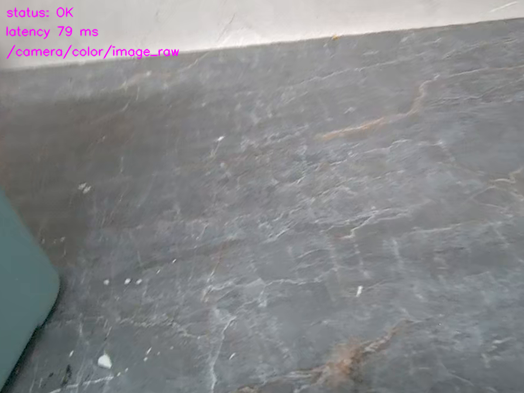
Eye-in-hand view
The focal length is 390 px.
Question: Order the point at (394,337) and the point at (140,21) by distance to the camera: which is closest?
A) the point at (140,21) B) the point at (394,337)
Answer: B

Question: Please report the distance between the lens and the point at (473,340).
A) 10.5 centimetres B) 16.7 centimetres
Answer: B

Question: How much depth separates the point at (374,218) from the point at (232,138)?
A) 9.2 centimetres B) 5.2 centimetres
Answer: A

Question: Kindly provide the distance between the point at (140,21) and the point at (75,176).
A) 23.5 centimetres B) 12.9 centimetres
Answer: A

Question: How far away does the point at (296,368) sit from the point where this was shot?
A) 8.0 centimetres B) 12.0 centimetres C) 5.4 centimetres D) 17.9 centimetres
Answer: D

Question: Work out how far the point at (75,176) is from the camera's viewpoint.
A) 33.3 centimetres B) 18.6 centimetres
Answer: A

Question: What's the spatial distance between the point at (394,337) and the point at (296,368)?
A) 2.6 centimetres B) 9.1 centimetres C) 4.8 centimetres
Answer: C

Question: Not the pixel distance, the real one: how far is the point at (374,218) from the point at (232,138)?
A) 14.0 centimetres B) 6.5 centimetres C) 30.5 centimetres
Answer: A

